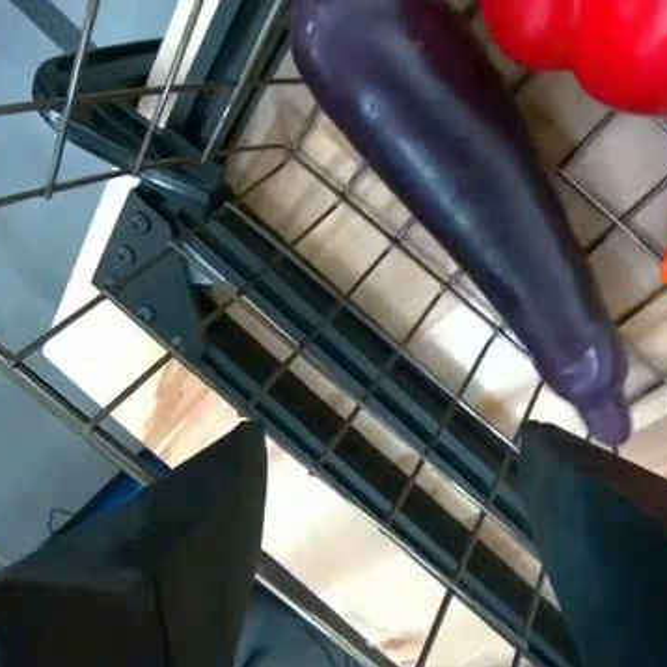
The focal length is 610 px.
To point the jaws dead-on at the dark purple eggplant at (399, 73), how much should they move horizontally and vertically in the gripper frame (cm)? Move 0.4 cm to the right and 6.7 cm up.
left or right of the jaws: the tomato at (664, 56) Pretty sure it's right.
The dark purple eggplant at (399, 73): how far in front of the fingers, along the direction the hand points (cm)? That'd be 6.7 cm.
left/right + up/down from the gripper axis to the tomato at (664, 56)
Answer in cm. The sideways and vertical offset from the gripper's axis to the tomato at (664, 56) is 4.6 cm to the right and 6.6 cm up.
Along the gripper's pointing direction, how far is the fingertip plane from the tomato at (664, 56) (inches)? About 0.7 in, forward only.
